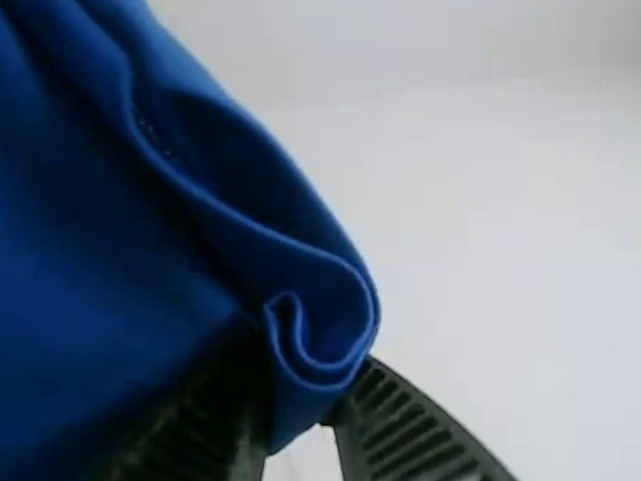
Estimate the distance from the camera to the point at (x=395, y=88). 115.2 cm
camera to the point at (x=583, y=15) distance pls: 106.5 cm
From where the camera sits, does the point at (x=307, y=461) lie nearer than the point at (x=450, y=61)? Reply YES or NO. YES
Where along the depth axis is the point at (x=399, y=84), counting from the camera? 114.8 cm
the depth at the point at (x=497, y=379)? 63.5 cm
